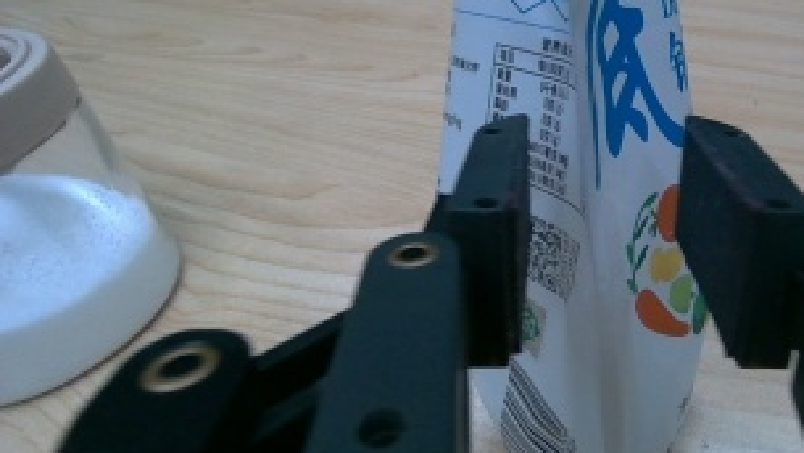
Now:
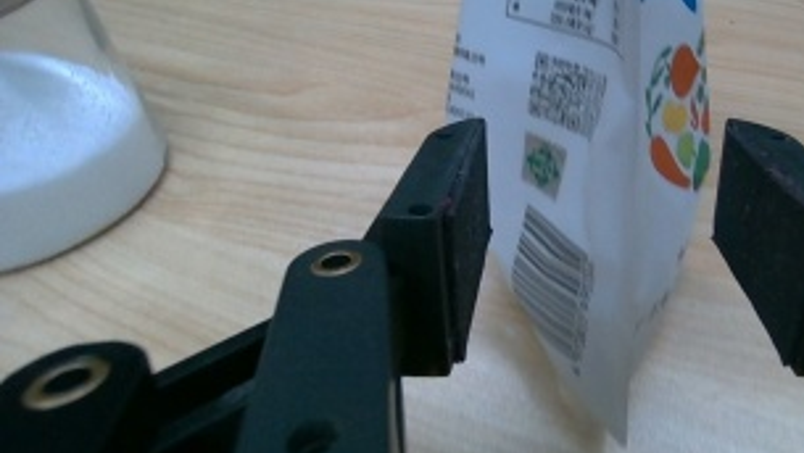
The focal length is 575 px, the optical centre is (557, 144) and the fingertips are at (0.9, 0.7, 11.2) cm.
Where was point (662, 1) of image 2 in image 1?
[642, 147]
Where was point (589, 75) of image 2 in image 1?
[563, 236]
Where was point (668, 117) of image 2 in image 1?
[657, 266]
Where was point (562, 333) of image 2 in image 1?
out of view
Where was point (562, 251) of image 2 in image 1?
[544, 417]
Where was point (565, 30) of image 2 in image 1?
[539, 187]
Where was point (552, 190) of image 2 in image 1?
[534, 348]
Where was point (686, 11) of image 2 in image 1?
[673, 149]
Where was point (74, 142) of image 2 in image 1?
[83, 272]
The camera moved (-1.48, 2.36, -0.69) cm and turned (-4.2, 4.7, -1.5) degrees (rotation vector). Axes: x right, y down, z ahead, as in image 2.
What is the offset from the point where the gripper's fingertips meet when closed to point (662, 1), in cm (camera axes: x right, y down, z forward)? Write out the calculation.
In image 1: (642, 147)
Lens distortion: small
With the camera's turn undone = (642, 147) rotated by (4.2, -4.7, 1.5) degrees = (595, 107)
Disparity in y = 107 − 1 = 106 px
Pixels from centre = 107 − 144 = -37 px
Depth = (focal length × move down − pixels from centre × move ahead) / disparity = (575 × 2.36 − (-37) × (-0.69)) / 106 = (1357 − 25.53) / 106 = 1331.47 / 106 = 12.6 cm
Right of the camera = (x − centre x) × depth / focal length = (662 − 557) × 12.6 / 575 = 2.3 cm
Down from the camera = (y − centre y) × depth / focal length = (1 − 144) × 12.6 / 575 = -3.1 cm
Offset = (right, down, depth) − fingertips = (2.3, -3.1, 12.6) − (0.9, 0.7, 11.2) = (1.4, -3.8, 1.4) cm
If I closed now, would that point be between the fingertips? no
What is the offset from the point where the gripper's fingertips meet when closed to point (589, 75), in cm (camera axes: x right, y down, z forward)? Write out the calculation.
In image 1: (563, 236)
Lens distortion: small
With the camera's turn undone = (563, 236) rotated by (4.2, -4.7, 1.5) degrees = (514, 193)
Disparity in y = 193 − 75 = 118 px
Pixels from centre = 193 − 144 = 49 px
Depth = (focal length × move down − pixels from centre × move ahead) / disparity = (575 × 2.36 − 49 × (-0.69)) / 118 = (1357 − (-33.81)) / 118 = 1390.81 / 118 = 11.8 cm
Right of the camera = (x − centre x) × depth / focal length = (589 − 557) × 11.8 / 575 = 0.7 cm
Down from the camera = (y − centre y) × depth / focal length = (75 − 144) × 11.8 / 575 = -1.4 cm
Offset = (right, down, depth) − fingertips = (0.7, -1.4, 11.8) − (0.9, 0.7, 11.2) = (-0.2, -2.1, 0.6) cm
If I closed now, would that point be between the fingertips? no
